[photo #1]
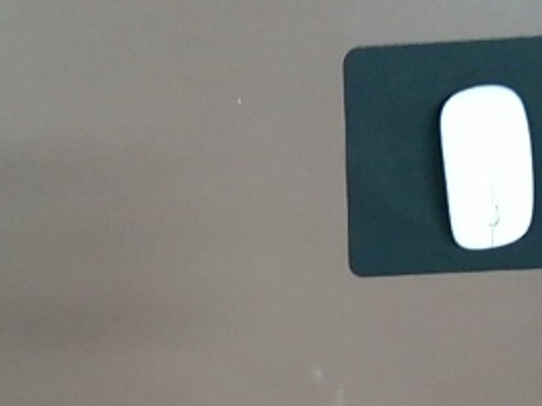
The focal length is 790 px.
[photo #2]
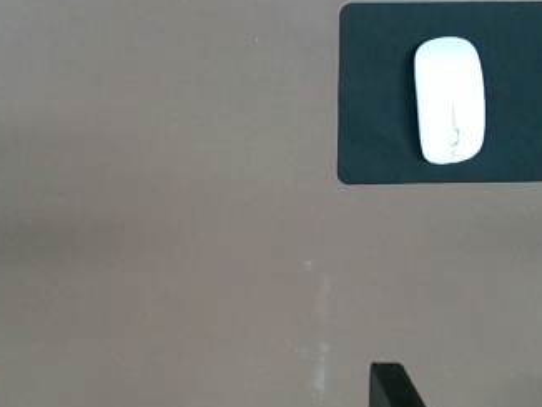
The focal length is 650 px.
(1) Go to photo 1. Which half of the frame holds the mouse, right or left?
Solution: right
